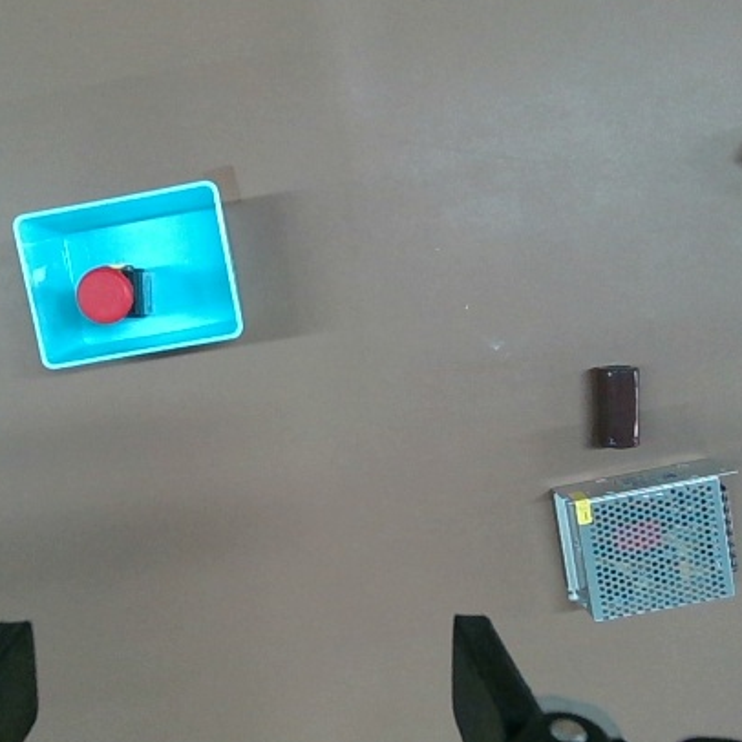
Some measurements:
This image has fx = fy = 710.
Would you say the red cap is wider than 0.09 meters? Return a boolean.
False
